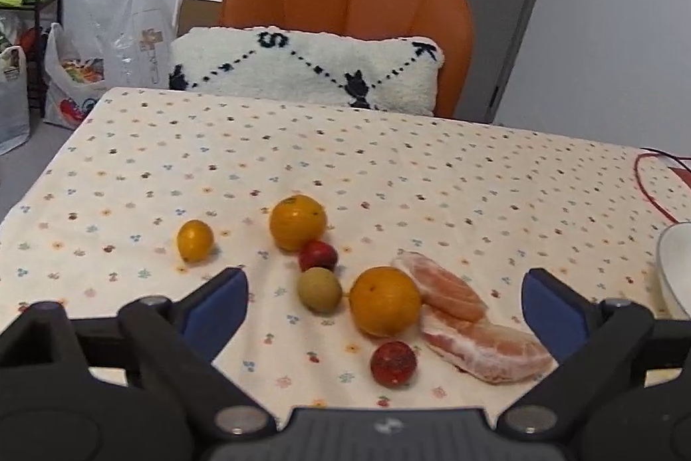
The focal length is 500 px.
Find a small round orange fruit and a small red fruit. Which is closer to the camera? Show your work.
Small round orange fruit: pixel (298, 219), depth ≈ 31.6 cm
Small red fruit: pixel (394, 363), depth ≈ 25.2 cm
Compare the depths: 25.2 < 31.6
Closer to the camera: small red fruit
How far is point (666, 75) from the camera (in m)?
1.221
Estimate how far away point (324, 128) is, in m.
0.493
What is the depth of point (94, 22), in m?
1.418
